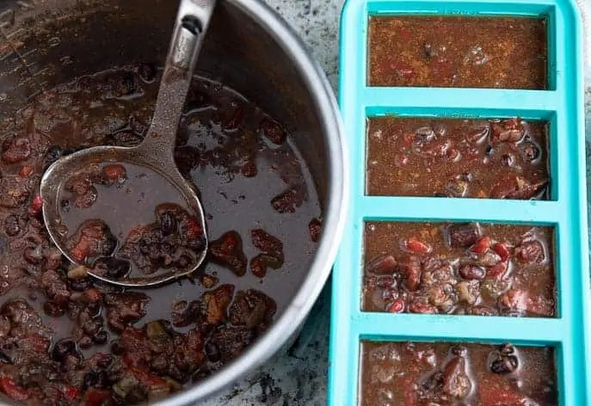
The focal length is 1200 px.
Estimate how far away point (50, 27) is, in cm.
50.6
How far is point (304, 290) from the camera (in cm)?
43.7
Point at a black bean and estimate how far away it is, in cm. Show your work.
Location: (113, 267)
Endpoints: (95, 264), (130, 269)
Size in the image = sqrt((130 - 95)^2 + (269 - 264)^2) = 35 px
Real size ≈ 1.5 cm
Distance from the camera = focal length * real size / size in the image = 1200 * 1.5 / 35 = 51.4 cm
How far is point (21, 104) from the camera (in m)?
0.532
